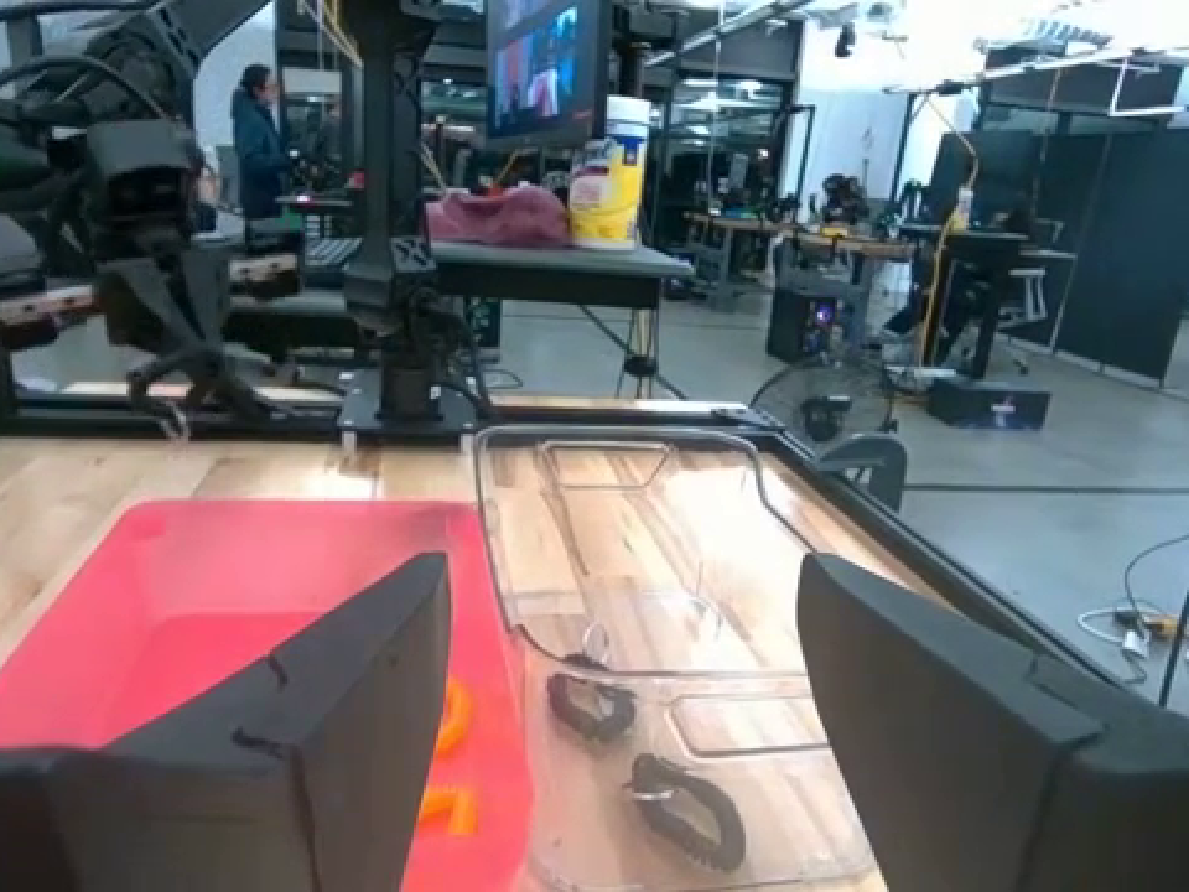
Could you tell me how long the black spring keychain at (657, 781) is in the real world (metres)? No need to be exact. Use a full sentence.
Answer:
The maximum extent of the black spring keychain at (657, 781) is roughly 0.06 m.
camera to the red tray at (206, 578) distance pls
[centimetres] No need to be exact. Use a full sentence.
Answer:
The estimated depth of the red tray at (206, 578) from the camera is 44 cm.
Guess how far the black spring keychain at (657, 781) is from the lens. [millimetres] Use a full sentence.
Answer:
The black spring keychain at (657, 781) is at a depth of 359 mm.
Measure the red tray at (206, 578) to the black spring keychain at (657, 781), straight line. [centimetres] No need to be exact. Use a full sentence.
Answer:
The segment joining the red tray at (206, 578) and the black spring keychain at (657, 781) has a length of 27 cm.
